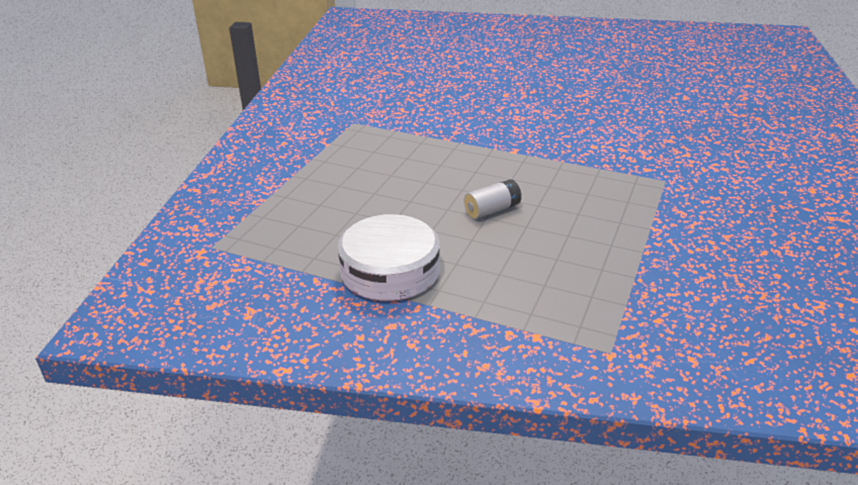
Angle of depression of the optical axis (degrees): 35
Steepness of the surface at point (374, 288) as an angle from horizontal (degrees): 90
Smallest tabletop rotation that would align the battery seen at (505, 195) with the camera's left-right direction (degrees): 31
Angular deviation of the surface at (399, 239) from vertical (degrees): 90
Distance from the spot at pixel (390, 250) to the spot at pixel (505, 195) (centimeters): 15
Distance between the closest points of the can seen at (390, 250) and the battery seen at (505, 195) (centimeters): 7
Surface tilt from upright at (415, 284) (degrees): 0
